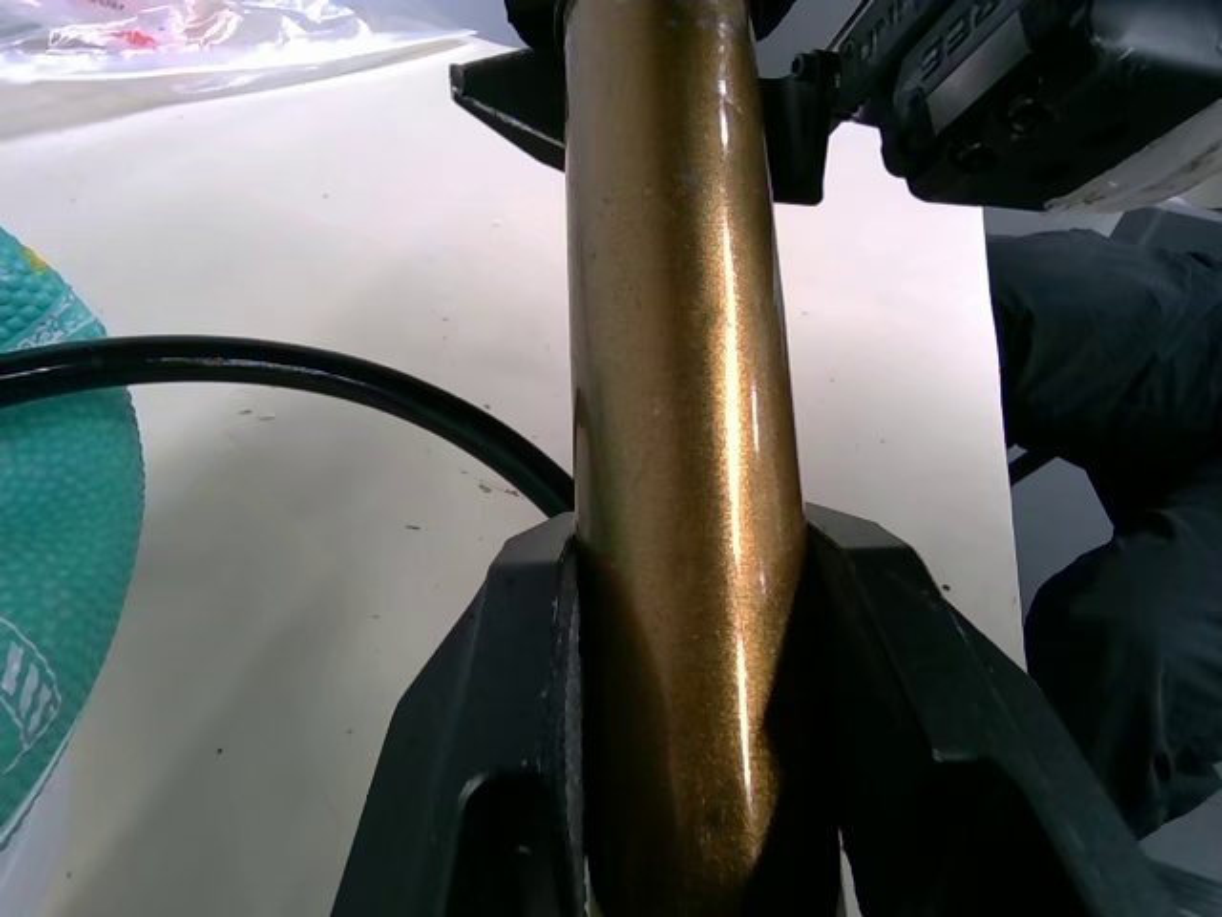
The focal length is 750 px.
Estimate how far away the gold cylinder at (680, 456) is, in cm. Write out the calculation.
Real span ≈ 2.3 cm
Edge pixels: (575, 460), (794, 453)
Span in the image = √((794 - 575)² + (460 - 453)²) = 219 px
Depth = focal length × real span / span in the image = 750 × 2.3 / 219 = 7.9 cm
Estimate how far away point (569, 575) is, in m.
0.075
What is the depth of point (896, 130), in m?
0.125
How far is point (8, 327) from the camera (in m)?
0.119
